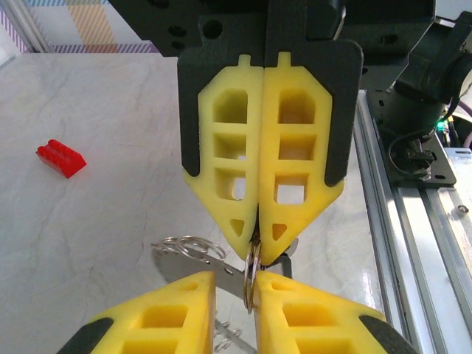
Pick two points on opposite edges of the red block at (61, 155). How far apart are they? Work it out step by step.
Actual span ~ 3.3 cm
Opposite edges: (54, 168), (67, 147)
Span in the image = sqrt((67 - 54)**2 + (168 - 147)**2) = 25 px
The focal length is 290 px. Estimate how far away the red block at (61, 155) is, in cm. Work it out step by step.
Depth = focal length * actual span / span in the image = 290 * 3.3 / 25 = 38.3 cm
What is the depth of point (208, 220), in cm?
32.2
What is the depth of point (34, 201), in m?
0.360
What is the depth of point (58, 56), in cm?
64.4
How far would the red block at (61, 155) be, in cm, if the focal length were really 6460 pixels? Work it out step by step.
Depth = focal length * actual span / span in the image = 6460 * 3.3 / 25 = 852.7 cm
